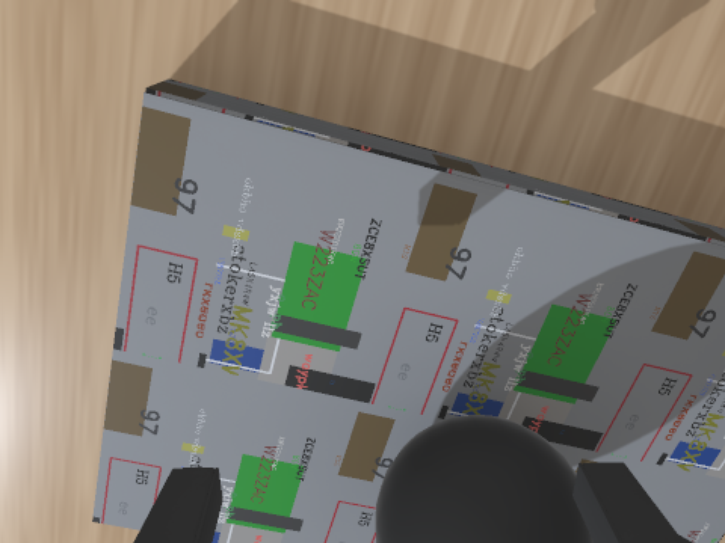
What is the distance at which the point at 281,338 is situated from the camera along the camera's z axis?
0.542ft

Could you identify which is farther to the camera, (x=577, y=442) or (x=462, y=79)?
(x=577, y=442)

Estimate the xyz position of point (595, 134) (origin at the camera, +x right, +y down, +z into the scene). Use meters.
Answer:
(0.065, -0.038, 0.165)

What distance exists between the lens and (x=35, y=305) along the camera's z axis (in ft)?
0.598

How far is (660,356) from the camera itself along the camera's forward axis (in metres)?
0.171

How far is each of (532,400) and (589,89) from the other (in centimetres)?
9.0

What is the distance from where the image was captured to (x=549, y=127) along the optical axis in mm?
164

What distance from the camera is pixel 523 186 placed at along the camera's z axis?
15.3 centimetres

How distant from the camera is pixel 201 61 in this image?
0.155 meters

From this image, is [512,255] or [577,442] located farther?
[577,442]

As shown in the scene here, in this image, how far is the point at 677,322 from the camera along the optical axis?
16.6cm

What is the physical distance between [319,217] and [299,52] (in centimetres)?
4.4

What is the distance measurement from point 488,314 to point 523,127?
2.08 inches

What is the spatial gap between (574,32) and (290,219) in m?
0.089

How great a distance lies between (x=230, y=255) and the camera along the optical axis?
0.155 metres

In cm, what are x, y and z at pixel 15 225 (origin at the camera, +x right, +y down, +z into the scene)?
(-10.2, -1.4, 17.2)

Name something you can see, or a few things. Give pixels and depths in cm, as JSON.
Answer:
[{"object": "ball", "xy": [479, 487], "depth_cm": 13.5}, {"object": "book", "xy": [426, 315], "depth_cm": 16.3}]
